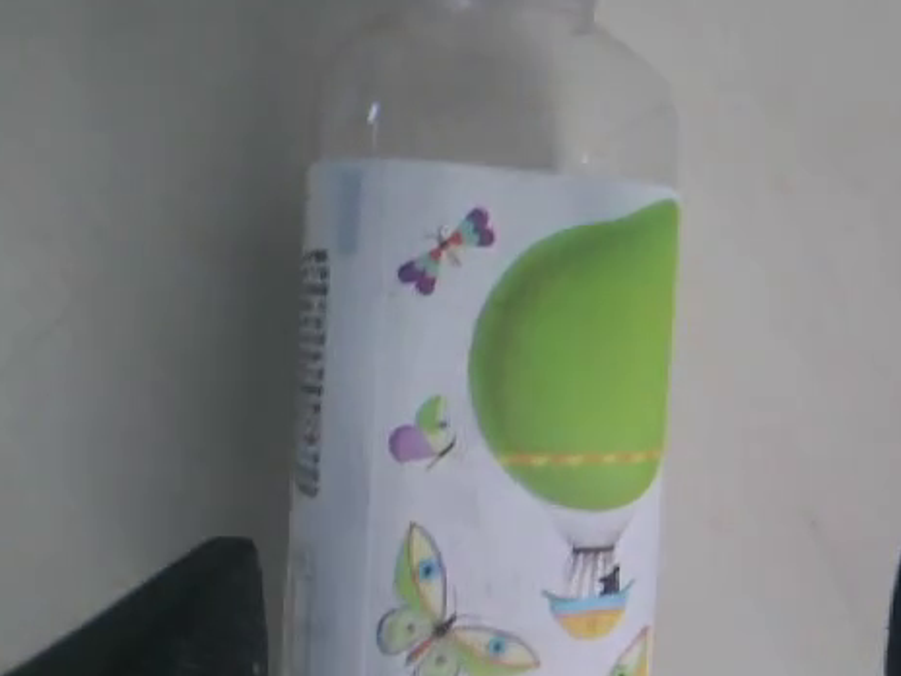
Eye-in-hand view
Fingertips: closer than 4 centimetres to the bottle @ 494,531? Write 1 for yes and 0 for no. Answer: 1
